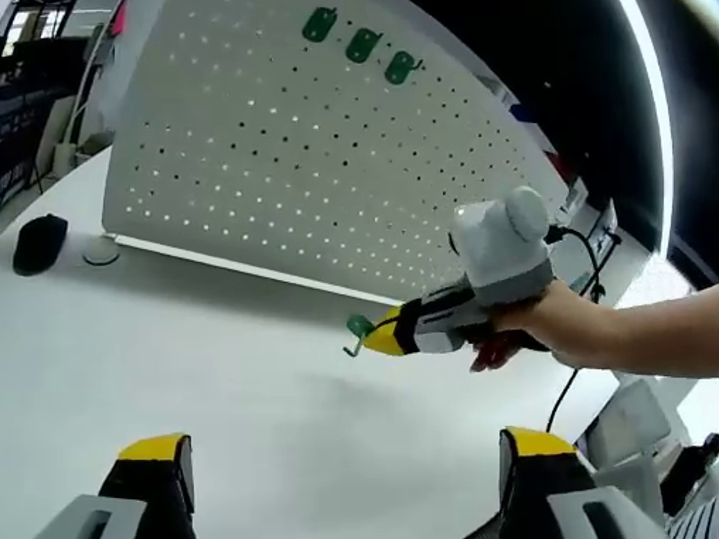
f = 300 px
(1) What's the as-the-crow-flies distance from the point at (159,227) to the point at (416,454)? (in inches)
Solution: 15.3 inches
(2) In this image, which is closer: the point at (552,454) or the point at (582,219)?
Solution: The point at (552,454)
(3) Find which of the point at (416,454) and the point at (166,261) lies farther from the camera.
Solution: The point at (166,261)
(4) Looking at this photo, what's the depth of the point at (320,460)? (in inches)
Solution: 8.2 inches
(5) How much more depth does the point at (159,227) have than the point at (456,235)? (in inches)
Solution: 3.9 inches
